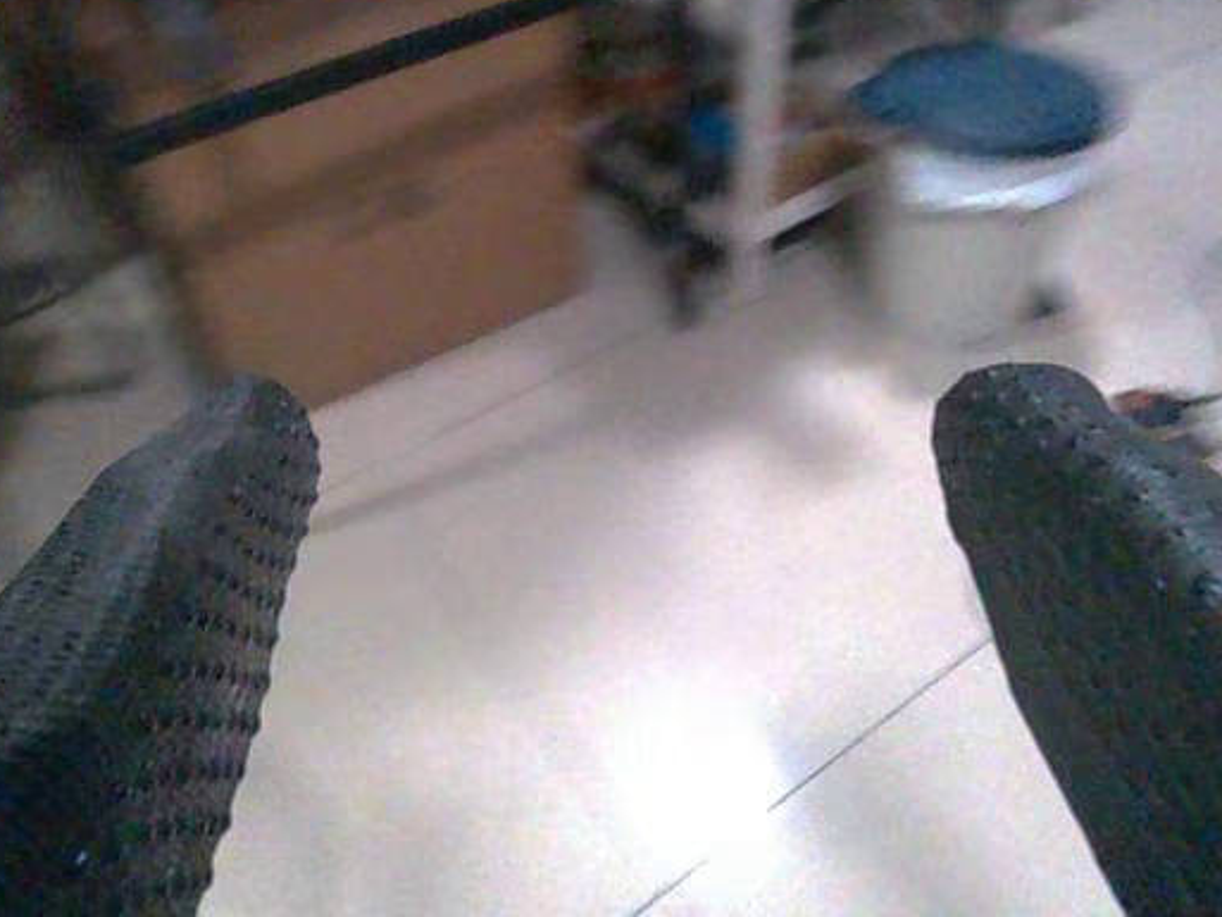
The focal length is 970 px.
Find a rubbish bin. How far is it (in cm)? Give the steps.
Pixel: (984, 165)
Edges: (865, 200), (1086, 184)
Size in pixels = √((1086 - 865)² + (200 - 184)²) = 222 px
Real size ≈ 23.0 cm
Depth = focal length · real size / size in pixels = 970 · 23.0 / 222 = 100.5 cm
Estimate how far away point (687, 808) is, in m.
0.807
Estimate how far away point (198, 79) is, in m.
0.869
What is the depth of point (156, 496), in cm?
7.2
